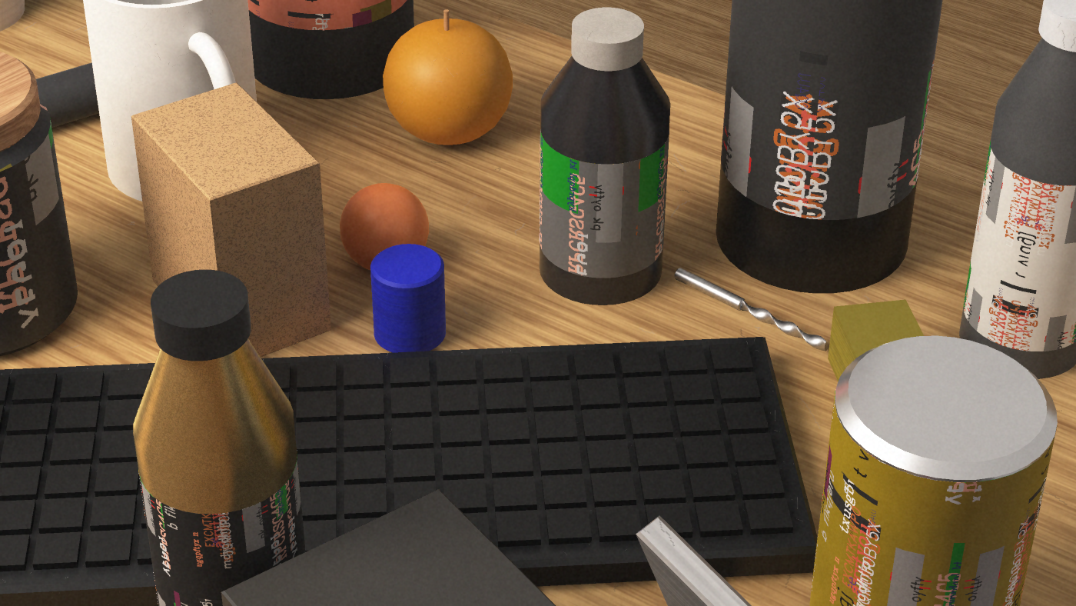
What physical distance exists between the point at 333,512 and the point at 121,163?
26.3 centimetres

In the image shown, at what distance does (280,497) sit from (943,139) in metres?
1.97

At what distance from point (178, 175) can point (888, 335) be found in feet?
0.98

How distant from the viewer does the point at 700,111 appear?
1.05m

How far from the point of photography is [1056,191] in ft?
2.70

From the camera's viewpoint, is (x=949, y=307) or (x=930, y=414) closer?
(x=930, y=414)

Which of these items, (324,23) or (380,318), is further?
(324,23)

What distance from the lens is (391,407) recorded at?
0.84m

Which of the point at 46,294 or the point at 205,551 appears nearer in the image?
the point at 205,551

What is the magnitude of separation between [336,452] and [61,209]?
0.17m

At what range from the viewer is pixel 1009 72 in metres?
2.67

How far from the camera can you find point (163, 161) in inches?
33.92

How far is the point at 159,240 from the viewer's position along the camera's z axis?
35.52 inches

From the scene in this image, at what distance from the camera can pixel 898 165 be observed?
0.90 metres

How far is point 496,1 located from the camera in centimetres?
281.1

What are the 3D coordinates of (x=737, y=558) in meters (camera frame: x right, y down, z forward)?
(0.074, 0.095, 0.778)

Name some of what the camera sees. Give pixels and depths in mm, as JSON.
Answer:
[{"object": "bottle", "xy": [214, 446], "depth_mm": 656}]

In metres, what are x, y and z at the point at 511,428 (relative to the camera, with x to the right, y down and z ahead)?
(-0.011, 0.050, 0.828)
